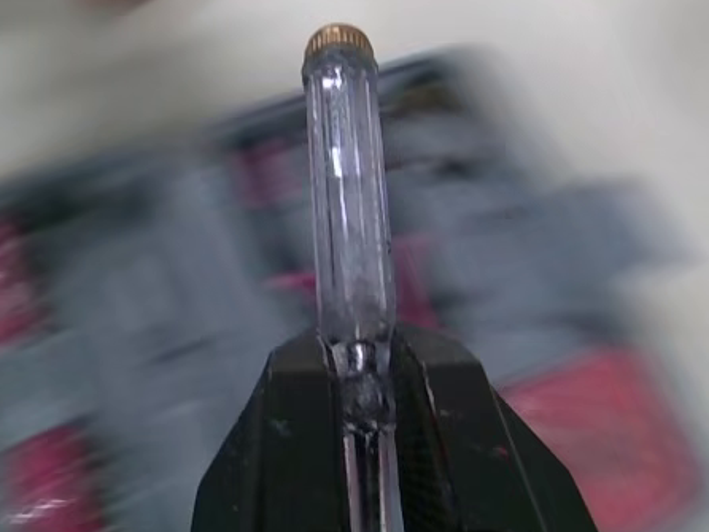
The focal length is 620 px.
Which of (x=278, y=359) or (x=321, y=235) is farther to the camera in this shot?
(x=321, y=235)

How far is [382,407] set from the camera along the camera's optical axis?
0.09 meters

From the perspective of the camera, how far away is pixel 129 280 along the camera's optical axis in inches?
8.54

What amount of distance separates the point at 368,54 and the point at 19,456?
16.1 cm

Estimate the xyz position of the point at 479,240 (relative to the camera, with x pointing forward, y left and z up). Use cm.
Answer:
(24.7, -4.8, 1.0)

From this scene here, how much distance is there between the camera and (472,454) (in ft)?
0.21

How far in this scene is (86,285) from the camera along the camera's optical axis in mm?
215

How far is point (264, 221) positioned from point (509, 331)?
0.325ft

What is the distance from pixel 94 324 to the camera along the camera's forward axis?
21.0 cm

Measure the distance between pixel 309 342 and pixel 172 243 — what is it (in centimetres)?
15.0

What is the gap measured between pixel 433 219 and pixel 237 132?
0.09 metres

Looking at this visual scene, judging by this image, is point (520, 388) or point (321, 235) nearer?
point (321, 235)

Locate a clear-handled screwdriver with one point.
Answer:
(350, 200)

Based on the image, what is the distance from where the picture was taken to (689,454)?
22.9cm

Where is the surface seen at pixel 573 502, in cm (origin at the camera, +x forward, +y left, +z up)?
(6.3, -2.2, -2.4)

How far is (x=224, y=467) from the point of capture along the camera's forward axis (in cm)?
6.5

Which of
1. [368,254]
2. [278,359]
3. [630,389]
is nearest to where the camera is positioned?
[278,359]

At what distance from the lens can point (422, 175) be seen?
0.25 meters
